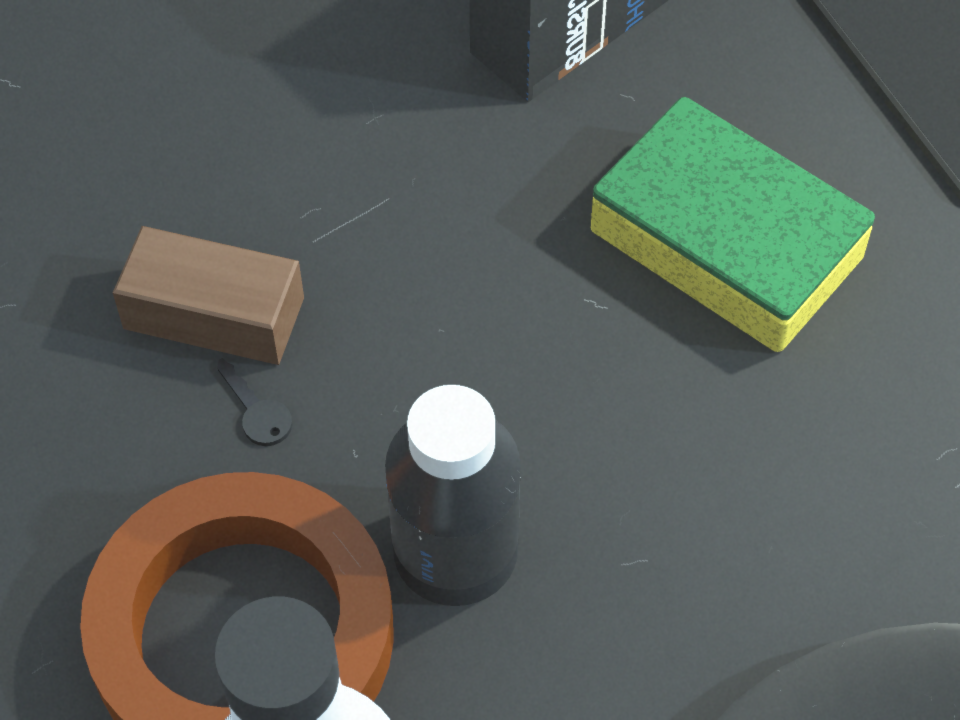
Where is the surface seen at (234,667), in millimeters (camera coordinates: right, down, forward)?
(-61, 77, 500)

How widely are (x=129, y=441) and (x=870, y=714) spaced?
0.304m

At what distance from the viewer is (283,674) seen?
1.636ft

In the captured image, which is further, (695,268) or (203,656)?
(695,268)

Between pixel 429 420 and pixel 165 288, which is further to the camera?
pixel 165 288

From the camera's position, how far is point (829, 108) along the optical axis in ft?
2.889

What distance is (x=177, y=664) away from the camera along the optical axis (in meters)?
0.747

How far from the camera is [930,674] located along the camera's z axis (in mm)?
730

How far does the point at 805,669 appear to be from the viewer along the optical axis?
2.390ft

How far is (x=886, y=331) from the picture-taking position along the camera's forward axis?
0.821 meters

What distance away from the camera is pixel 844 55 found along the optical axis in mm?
896

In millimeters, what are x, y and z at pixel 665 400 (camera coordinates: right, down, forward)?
(74, 16, 805)

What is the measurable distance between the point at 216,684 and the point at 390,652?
0.215 feet

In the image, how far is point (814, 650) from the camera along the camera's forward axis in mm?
732

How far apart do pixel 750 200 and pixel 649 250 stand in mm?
46

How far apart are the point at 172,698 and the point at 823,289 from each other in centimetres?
30.5

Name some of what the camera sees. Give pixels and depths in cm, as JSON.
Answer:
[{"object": "sponge", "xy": [731, 222], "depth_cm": 81.2}]
